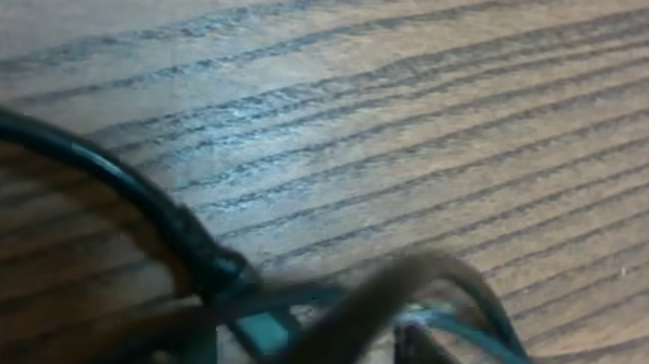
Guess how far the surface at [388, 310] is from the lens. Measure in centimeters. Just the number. 11.0
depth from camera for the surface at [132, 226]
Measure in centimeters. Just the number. 9.4
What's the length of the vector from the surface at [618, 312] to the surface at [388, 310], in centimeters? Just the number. 8.1
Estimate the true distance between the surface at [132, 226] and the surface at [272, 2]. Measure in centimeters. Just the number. 5.7
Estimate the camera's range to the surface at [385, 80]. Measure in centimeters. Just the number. 11.8
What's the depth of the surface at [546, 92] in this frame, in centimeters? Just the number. 13.9
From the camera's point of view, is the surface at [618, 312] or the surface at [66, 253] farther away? surface at [618, 312]
